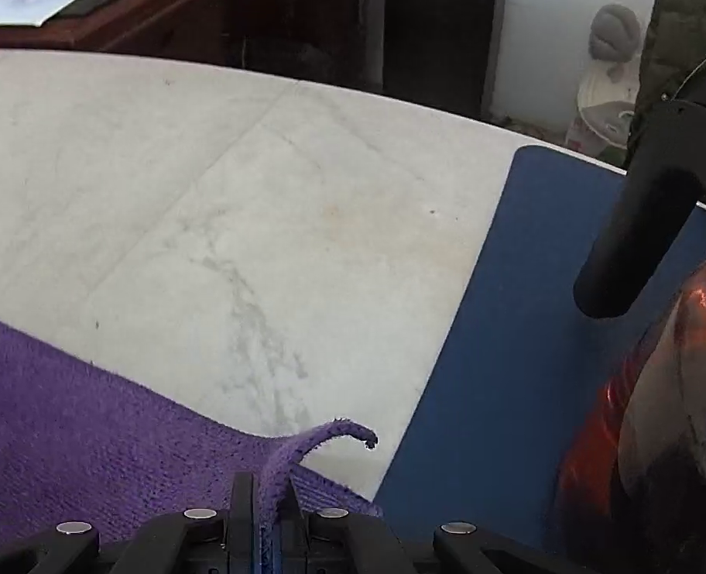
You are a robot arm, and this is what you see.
Q1. distance from camera to the spot at pixel (498,45)?
1. 44.4 cm
2. 297.9 cm
3. 83.8 cm
4. 158.0 cm
A1. 4. 158.0 cm

Q2. What's the camera's distance to the spot at pixel (365,274)?
1. 10.2 cm
2. 53.7 cm
3. 30.9 cm
4. 17.7 cm
A2. 3. 30.9 cm

Q3. Estimate the real-world distance between the spot at pixel (270,192) and the spot at pixel (365,274).
1. 9.8 cm
2. 29.8 cm
3. 20.6 cm
4. 14.2 cm
A3. 1. 9.8 cm

Q4. how far apart the spot at pixel (537,469) and the spot at pixel (105,336)
1. 12.4 cm
2. 38.2 cm
3. 21.8 cm
A4. 3. 21.8 cm

Q5. Depth difference? the spot at pixel (270,192) vs. the spot at pixel (350,497).
1. 15.2 cm
2. 30.7 cm
3. 62.0 cm
4. 7.5 cm
A5. 1. 15.2 cm

Q6. In terms of distance from the camera, does the spot at pixel (537,469) exceed the spot at pixel (105,336)?
1. No
2. Yes
A6. 1. No

Q7. Find the depth of the spot at pixel (453,383).
1. 48.7 cm
2. 25.5 cm
A7. 2. 25.5 cm

